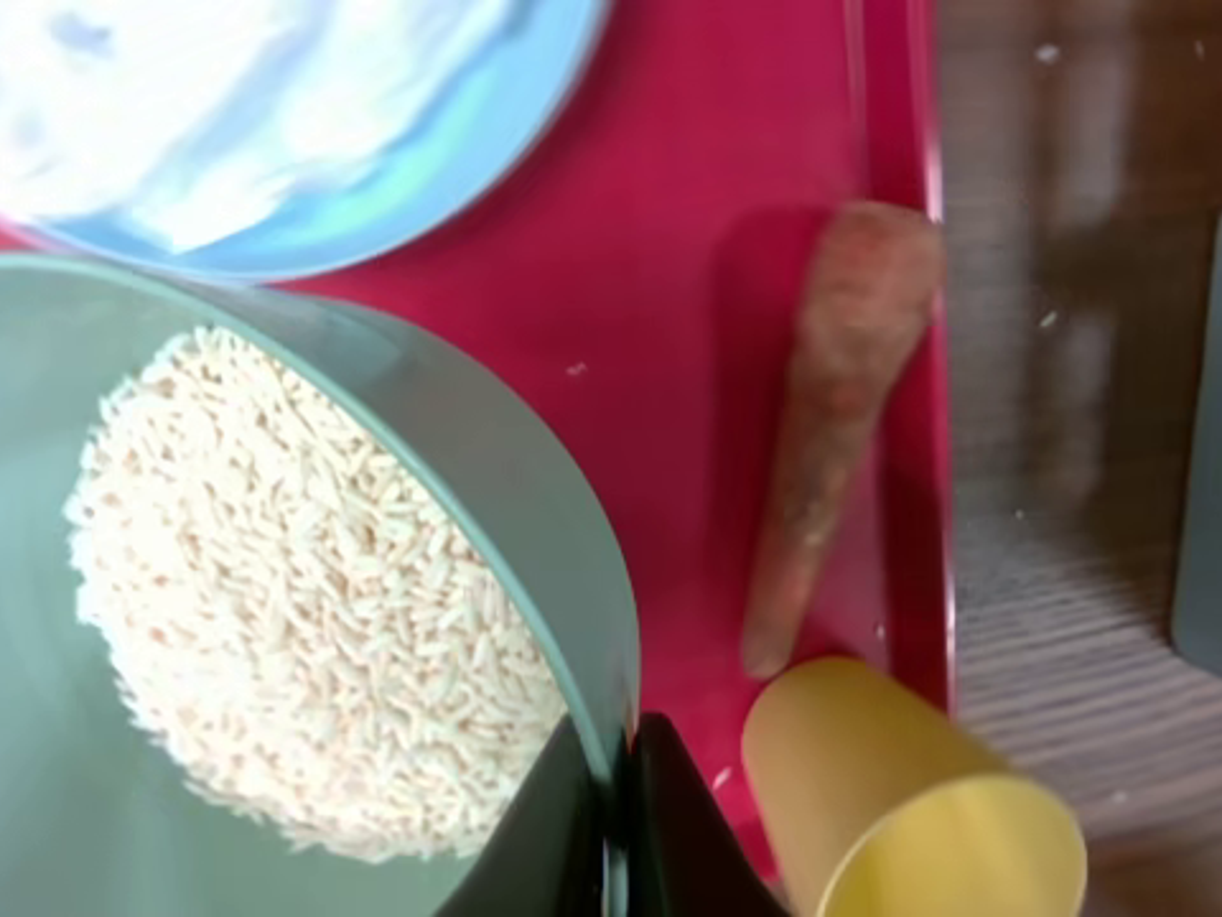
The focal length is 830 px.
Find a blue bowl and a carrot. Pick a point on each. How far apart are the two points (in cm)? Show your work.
Blue bowl: pixel (329, 230), depth: about 21.3 cm
Carrot: pixel (879, 255), depth: about 21.1 cm
Offset across the image: about 14.2 cm
Depth offset = 21.3 - 21.1 = 0.2 cm
Straight-line distance = sqrt(offset across the image^2 + depth offset^2) = sqrt(14.2^2 + 0.2^2) = 14.2 cm
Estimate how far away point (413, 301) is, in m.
0.225
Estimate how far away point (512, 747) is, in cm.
13.6
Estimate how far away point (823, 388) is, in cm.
22.7
